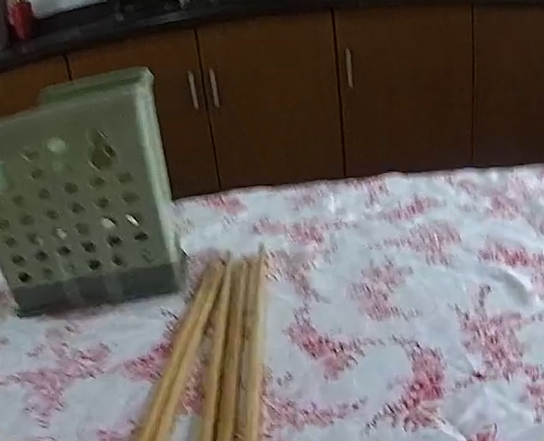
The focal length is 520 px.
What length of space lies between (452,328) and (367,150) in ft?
4.206

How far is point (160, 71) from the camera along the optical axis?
54.15 inches

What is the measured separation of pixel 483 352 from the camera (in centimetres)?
25.3

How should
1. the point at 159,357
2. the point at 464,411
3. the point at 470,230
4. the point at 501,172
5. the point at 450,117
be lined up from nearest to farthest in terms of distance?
the point at 464,411 < the point at 159,357 < the point at 470,230 < the point at 501,172 < the point at 450,117

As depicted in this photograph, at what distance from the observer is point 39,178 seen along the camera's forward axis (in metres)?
0.295

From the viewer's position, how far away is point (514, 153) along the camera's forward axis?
1533mm

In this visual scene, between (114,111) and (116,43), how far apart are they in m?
1.183

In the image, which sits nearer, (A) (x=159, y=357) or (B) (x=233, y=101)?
(A) (x=159, y=357)

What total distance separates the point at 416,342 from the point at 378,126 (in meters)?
1.281

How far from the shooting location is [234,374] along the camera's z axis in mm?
259

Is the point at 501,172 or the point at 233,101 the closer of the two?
the point at 501,172

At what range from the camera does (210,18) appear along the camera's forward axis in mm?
1326

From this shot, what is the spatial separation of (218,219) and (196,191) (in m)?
1.129

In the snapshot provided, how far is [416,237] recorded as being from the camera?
1.232 ft

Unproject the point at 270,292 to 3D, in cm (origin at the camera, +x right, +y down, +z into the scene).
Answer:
(-0.1, 4.6, 33.1)

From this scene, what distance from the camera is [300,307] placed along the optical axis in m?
0.312

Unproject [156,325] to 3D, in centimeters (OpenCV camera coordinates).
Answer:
(-7.1, 6.3, 30.9)
